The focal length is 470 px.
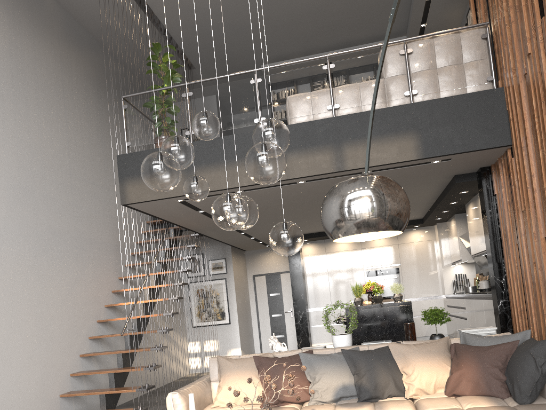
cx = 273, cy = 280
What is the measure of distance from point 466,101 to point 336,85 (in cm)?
138

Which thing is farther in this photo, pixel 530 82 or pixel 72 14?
pixel 72 14

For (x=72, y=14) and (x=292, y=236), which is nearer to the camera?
(x=292, y=236)

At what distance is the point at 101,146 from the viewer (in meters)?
7.51

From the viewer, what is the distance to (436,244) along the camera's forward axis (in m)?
9.32

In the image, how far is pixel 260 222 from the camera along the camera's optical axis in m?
7.59

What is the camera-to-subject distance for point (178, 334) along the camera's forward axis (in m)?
9.71

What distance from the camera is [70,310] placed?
20.5 feet

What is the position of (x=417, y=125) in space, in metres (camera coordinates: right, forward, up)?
(1.51, 4.89, 1.63)

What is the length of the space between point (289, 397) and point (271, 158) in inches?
94.1

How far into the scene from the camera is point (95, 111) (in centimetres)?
745

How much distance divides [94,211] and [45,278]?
5.36 feet

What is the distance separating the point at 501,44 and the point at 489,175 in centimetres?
141

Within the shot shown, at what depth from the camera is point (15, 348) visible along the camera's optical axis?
17.1 feet

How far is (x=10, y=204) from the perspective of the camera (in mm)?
5398

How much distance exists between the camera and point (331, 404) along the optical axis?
399 cm

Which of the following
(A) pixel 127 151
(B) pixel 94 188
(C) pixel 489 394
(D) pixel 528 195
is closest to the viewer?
(C) pixel 489 394

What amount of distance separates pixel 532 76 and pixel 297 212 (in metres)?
3.65

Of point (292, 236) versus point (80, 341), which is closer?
point (292, 236)

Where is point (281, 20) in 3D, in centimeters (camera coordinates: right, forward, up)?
(15, 774, 431)

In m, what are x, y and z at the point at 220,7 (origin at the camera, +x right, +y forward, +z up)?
(-0.81, 7.23, 4.24)

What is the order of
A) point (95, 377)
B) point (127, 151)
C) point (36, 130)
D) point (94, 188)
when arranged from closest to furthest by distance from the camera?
point (127, 151) < point (36, 130) < point (95, 377) < point (94, 188)

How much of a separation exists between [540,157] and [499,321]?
6.91 feet
